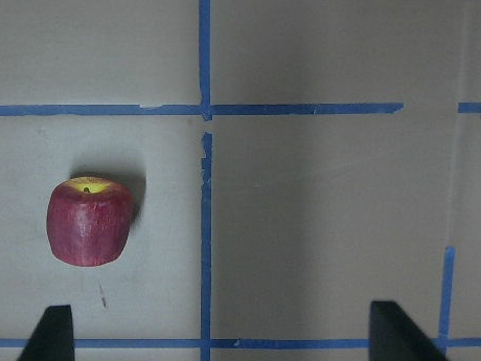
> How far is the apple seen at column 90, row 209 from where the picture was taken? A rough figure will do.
40 centimeters
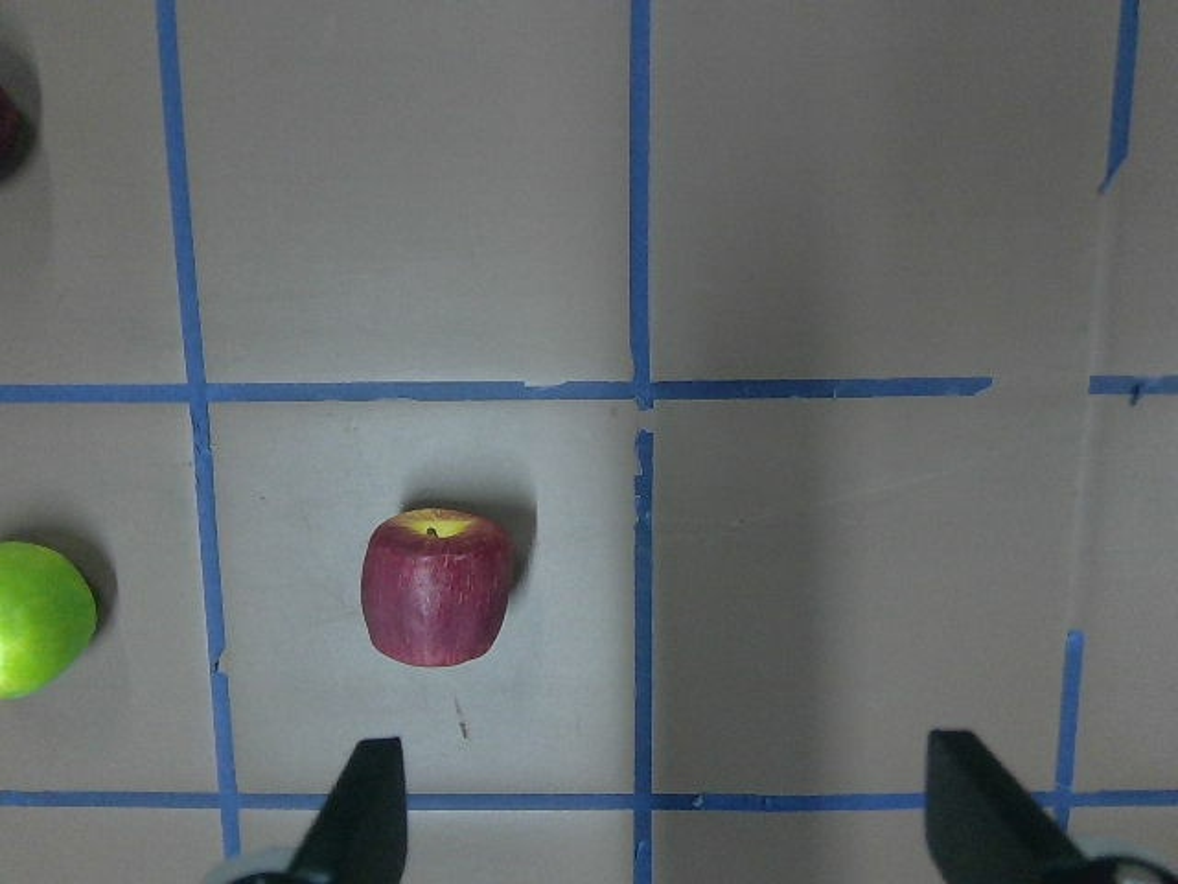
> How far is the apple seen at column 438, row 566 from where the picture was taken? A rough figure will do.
40 centimeters
